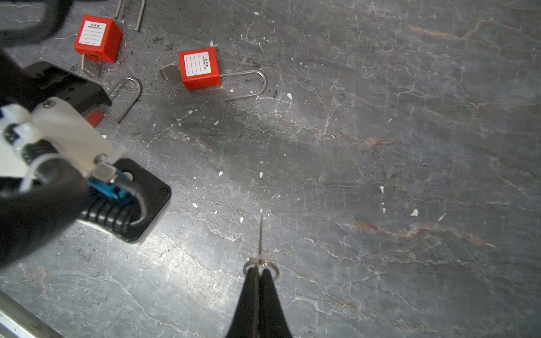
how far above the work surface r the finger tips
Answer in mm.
137

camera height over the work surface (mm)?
237

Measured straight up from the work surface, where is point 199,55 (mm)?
20

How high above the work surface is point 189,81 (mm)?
20

